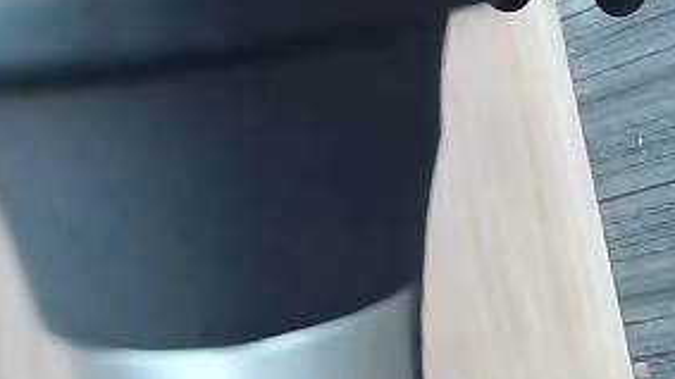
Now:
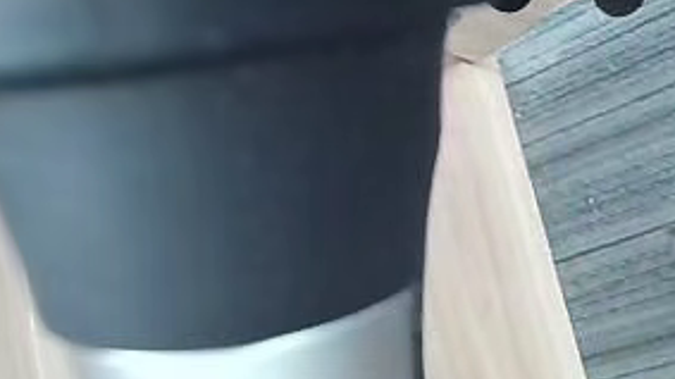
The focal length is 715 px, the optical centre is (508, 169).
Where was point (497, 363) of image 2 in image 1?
[534, 296]
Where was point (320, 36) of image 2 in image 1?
on the gripper
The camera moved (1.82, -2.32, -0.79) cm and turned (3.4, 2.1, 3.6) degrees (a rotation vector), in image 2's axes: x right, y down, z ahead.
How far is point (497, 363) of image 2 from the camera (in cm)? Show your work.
Match in image 1: (534, 296)
Lens distortion: small
Without the rotation = (534, 296) rotated by (-3.4, -2.1, -3.6) degrees = (517, 339)
Disparity in y = 339 - 363 = -24 px
Pixels from centre = 339 - 169 = 170 px
Depth = (focal length * move down - pixels from centre * move ahead) / disparity = (715 * (-2.32) - 170 * (-0.79)) / (-24) = (-1658.8 - (-134.3)) / (-24) = -1524.5 / (-24) = 63.5 cm
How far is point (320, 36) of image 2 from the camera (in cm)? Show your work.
Match in image 1: it moves with the camera, so can't triangulate
Depth by eye ~ 4.8 cm
